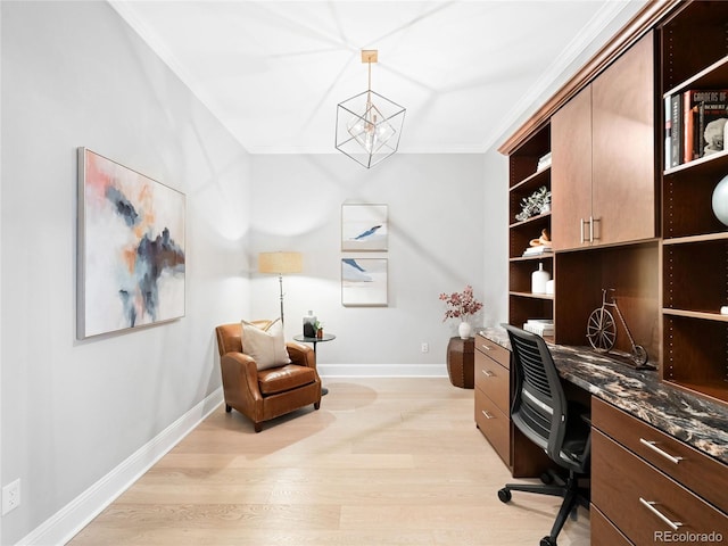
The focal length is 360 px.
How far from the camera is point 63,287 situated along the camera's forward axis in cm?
172

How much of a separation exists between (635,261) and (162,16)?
3148 millimetres

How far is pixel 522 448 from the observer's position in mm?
2256

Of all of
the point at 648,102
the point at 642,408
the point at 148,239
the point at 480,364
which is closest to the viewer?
the point at 642,408

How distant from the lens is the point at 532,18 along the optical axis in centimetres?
223

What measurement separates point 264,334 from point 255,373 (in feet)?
1.23

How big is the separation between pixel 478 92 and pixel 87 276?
3172 mm

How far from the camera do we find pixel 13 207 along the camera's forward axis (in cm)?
148

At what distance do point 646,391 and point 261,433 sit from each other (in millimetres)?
2585

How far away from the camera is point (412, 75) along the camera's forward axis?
286 cm

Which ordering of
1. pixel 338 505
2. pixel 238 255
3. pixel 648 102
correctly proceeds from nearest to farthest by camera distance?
pixel 648 102 < pixel 338 505 < pixel 238 255

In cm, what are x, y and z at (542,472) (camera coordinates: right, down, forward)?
(111, 124, 226)

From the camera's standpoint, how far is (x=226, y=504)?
2.02m

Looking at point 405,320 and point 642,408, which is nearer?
point 642,408

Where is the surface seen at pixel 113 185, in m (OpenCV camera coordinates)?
(-1.41, -0.49, 2.03)

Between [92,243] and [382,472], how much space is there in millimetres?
2143

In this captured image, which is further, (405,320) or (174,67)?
(405,320)

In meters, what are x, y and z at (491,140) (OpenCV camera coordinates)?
(1.48, -1.53, 4.19)

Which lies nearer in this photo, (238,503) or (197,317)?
(238,503)

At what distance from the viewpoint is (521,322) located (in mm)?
2947

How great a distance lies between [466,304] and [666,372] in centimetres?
280

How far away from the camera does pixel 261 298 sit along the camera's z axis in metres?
4.54

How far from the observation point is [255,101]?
10.9 feet
